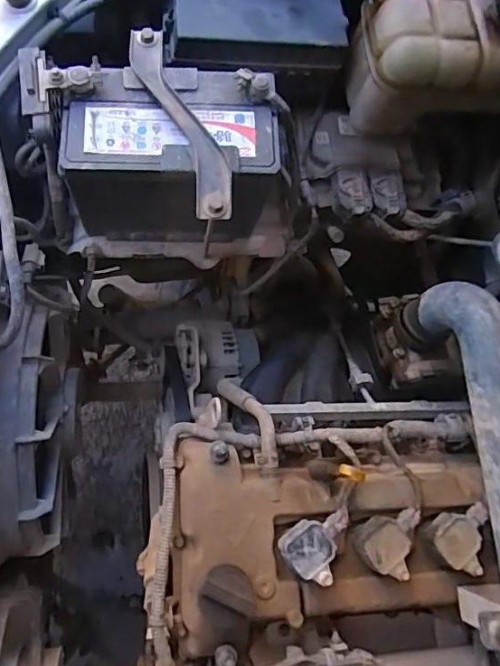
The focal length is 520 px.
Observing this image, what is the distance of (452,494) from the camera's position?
640 millimetres

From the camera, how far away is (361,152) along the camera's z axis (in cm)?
72.7

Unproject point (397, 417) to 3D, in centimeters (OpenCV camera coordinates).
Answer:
(17.6, 9.9, 68.8)

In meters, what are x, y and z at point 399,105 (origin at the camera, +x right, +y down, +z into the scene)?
(0.173, -0.273, 0.614)

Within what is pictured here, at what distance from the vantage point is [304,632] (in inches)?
25.98

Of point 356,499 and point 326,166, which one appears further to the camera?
point 326,166

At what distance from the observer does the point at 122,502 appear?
1.385m

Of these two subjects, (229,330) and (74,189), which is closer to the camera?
(74,189)

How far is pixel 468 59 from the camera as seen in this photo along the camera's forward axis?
57.0 cm

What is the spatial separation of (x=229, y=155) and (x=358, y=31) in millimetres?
284

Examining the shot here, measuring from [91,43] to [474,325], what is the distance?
54.4 centimetres

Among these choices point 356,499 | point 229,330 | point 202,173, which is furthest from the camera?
point 229,330

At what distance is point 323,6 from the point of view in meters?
0.594

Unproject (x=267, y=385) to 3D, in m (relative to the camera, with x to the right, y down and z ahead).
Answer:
(0.019, 0.068, 0.747)

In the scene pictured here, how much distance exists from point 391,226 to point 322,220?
0.335ft

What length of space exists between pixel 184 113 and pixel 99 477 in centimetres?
107.8

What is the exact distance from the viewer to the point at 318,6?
0.594 metres

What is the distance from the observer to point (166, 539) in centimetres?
56.3

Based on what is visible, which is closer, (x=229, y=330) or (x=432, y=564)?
(x=432, y=564)

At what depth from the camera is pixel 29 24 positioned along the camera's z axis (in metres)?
0.521

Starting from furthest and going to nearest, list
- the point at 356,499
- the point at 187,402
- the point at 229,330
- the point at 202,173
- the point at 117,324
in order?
the point at 117,324, the point at 229,330, the point at 187,402, the point at 356,499, the point at 202,173

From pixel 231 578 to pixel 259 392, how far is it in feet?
0.831

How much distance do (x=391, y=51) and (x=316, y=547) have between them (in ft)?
1.763
